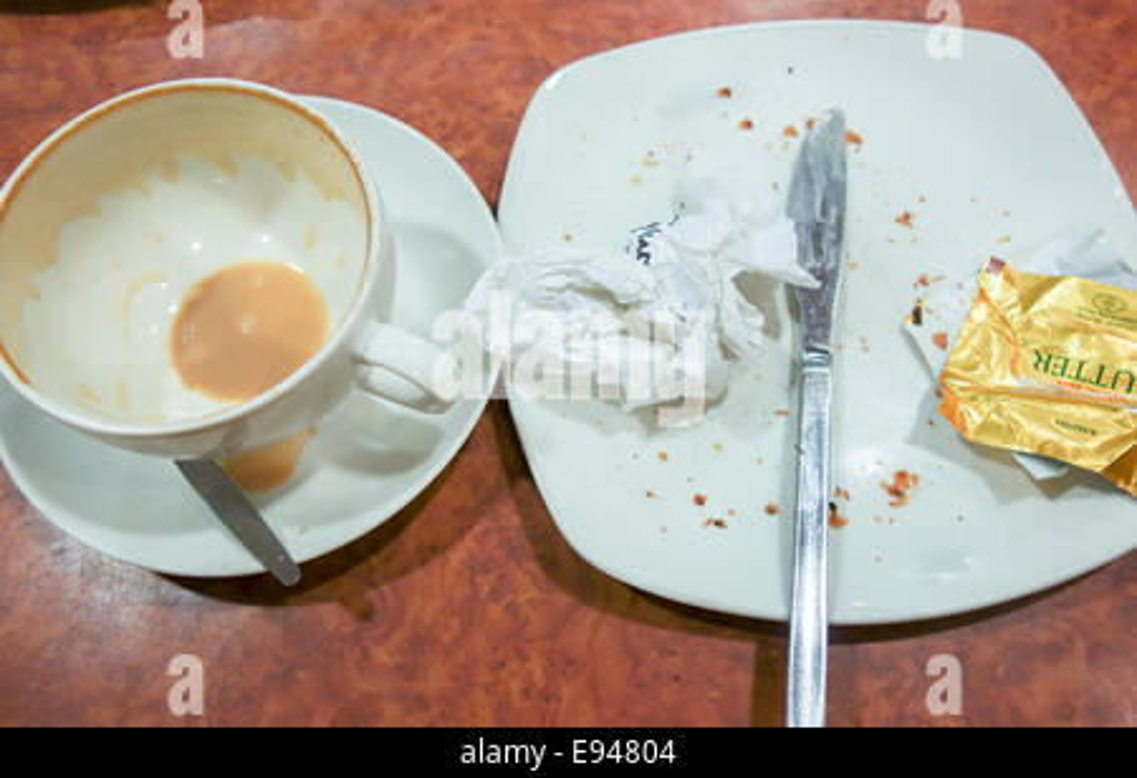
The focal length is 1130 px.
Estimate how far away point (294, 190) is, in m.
0.400
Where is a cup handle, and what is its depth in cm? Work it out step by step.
Pixel: (405, 370)
Edge pixels: (357, 342), (456, 397)
Apparent size = √((456 - 357)² + (397 - 342)²) = 113 px
Real size ≈ 3.4 cm
Depth = focal length · real size / apparent size = 1130 · 3.4 / 113 = 34.0 cm
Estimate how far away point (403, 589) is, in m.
0.412
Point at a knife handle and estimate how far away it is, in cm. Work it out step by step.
Pixel: (812, 549)
Edge pixels: (807, 726), (817, 352)
Apparent size = √((817 - 807)² + (726 - 352)²) = 374 px
Real size ≈ 12.6 cm
Depth = focal length · real size / apparent size = 1130 · 12.6 / 374 = 38.1 cm
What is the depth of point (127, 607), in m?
0.409
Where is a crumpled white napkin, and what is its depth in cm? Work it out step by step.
Pixel: (648, 296)
Edge pixels: (486, 349), (797, 251)
Apparent size = √((797 - 486)² + (349 - 251)²) = 326 px
Real size ≈ 11.8 cm
Depth = focal length · real size / apparent size = 1130 · 11.8 / 326 = 40.9 cm
